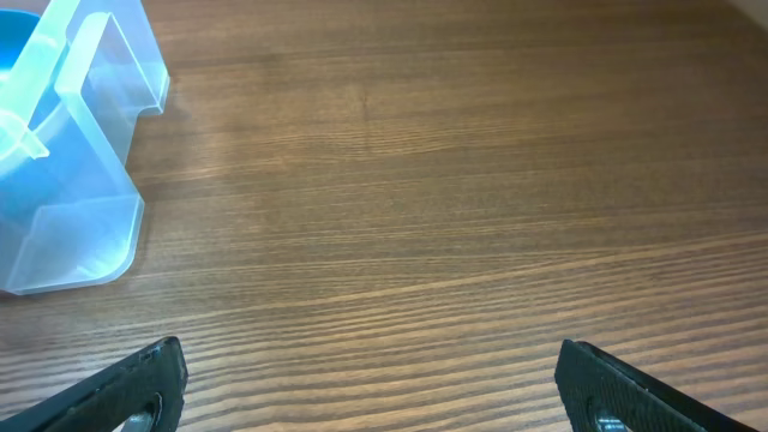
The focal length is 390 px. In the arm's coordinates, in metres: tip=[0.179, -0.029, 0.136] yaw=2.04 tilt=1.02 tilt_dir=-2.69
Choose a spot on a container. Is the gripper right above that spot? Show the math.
Container: pixel (84, 73)
Where the gripper would land: (372, 424)
Offset right in the image ≈ -0.178 m
Offset up in the image ≈ 0.175 m
Image right, in the arm's axes = (cos(yaw), sin(yaw)) = (cos(2.04), sin(2.04)) = (-0.452, 0.892)
Image up, in the arm's axes = (-sin(yaw), cos(yaw)) = (-0.892, -0.452)
Move = offset right × image right + offset up × image up = -0.178 × (-0.452, 0.892) + 0.175 × (-0.892, -0.452) = (-0.076, -0.238) m
New position = tip + move = (0.179, -0.029) + (-0.076, -0.238) = (0.103, -0.267) m
Distance to move = √((-0.076)² + (-0.238)²) = 0.250 m
Lined up (within 0.02 m)? 0.250 ≥ 0.02, so no
